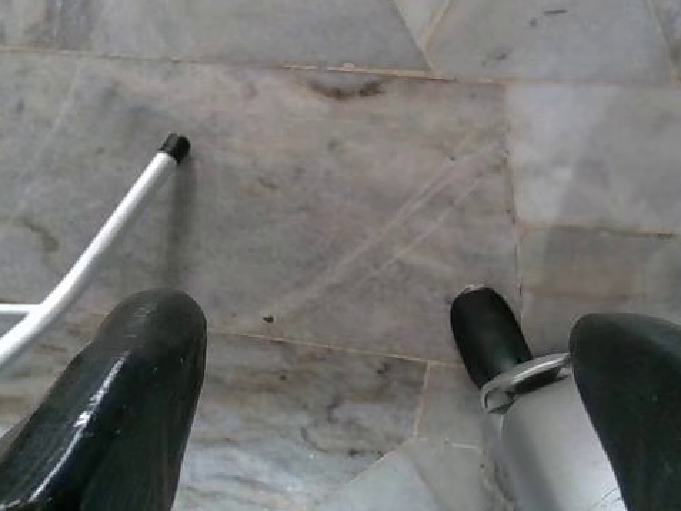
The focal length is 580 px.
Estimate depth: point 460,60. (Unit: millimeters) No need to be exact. 638
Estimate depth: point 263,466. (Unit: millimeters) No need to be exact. 683
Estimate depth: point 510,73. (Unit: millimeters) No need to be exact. 630
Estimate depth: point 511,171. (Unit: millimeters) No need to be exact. 630
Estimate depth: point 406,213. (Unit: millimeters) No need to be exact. 649
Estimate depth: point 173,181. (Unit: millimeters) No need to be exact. 699
